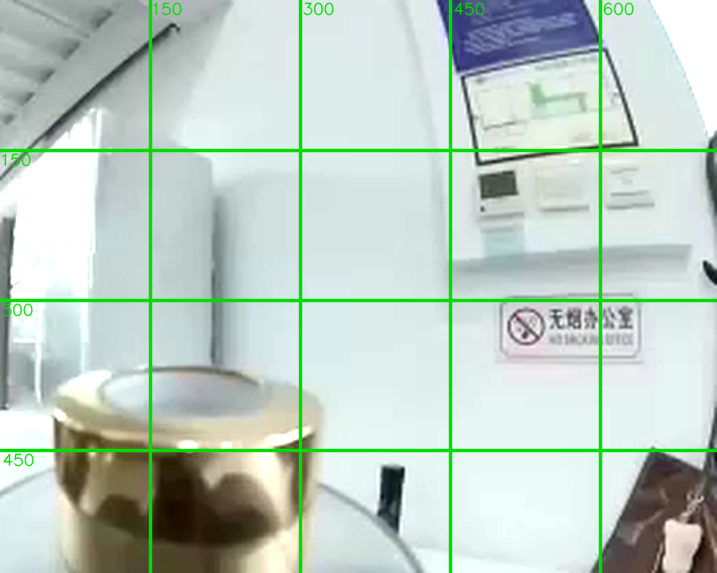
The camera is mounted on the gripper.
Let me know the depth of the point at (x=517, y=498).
Roughly 0.707 metres from the viewpoint.

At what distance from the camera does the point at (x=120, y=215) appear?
Depth: 0.730 metres.

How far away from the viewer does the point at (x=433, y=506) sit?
Approximately 0.748 metres.

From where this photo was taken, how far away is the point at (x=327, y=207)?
About 0.971 metres from the camera.

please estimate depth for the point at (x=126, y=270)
Roughly 0.719 metres.

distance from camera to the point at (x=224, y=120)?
Close to 1.155 metres.

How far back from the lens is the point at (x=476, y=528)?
That's 0.712 metres.

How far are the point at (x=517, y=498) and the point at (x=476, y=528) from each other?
approx 0.091 metres

